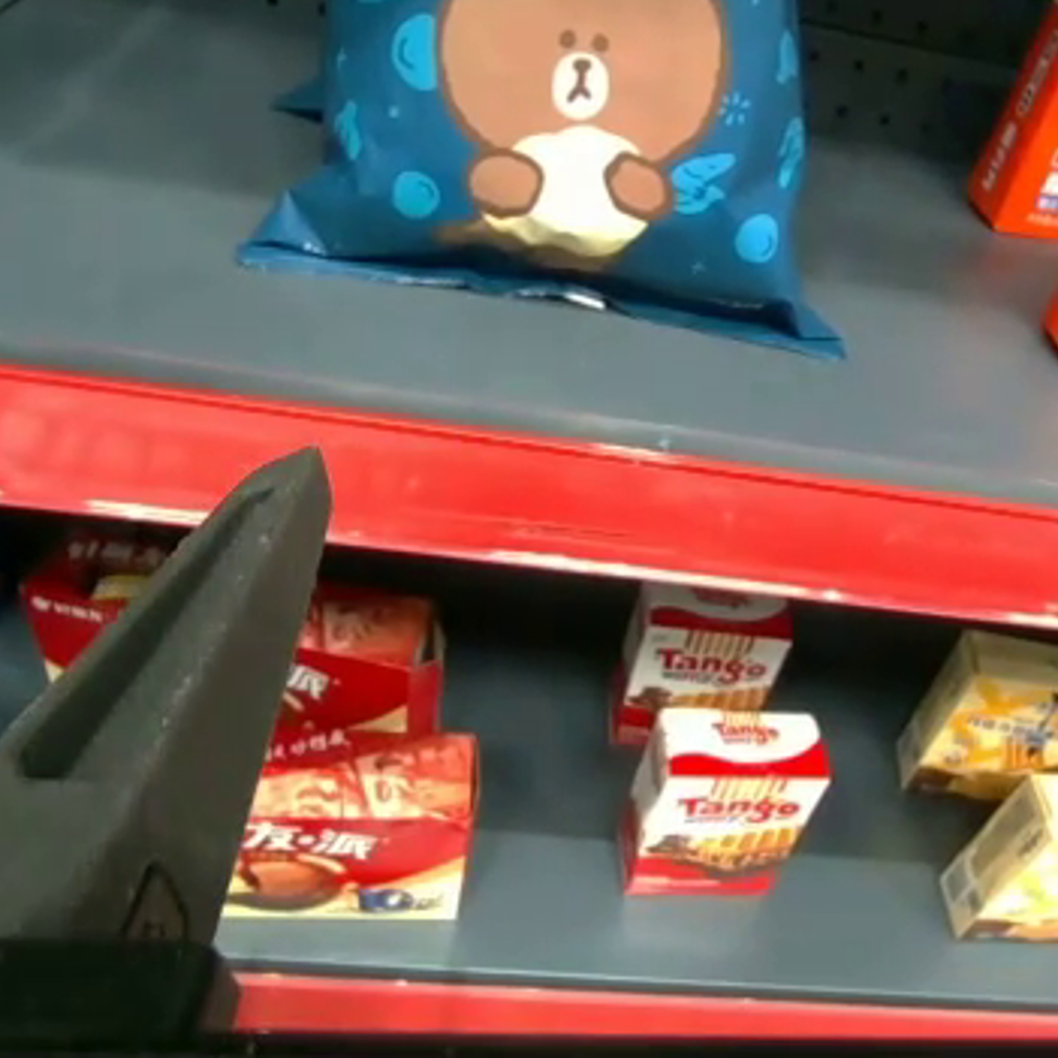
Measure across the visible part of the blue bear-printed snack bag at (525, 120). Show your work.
True size ~ 16.9 cm
Edge pixels: (311, 86), (802, 164)
Size in pixels = sqrt((802 - 311)**2 + (164 - 86)**2) = 497 px
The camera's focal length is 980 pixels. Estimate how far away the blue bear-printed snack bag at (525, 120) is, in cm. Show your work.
Distance = focal length * true size / size in pixels = 980 * 16.9 / 497 = 33.3 cm
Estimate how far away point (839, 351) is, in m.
0.375
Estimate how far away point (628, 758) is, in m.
0.686
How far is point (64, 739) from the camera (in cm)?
7.7
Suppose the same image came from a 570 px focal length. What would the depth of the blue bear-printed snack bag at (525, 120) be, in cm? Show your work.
Distance = focal length * true size / size in pixels = 570 * 16.9 / 497 = 19.4 cm
